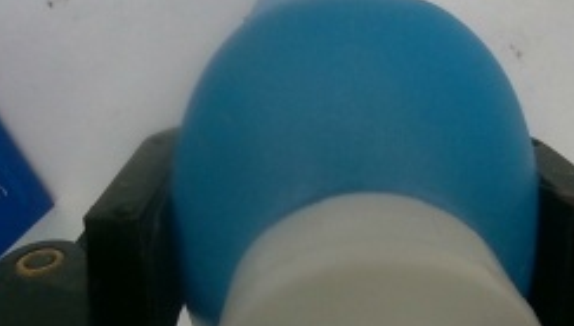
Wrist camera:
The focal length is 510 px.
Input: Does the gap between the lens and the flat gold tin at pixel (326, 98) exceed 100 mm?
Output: I can't spot any flat gold tin.
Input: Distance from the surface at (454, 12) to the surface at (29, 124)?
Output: 189 mm.
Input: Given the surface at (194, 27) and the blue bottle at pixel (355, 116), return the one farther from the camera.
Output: The surface at (194, 27).
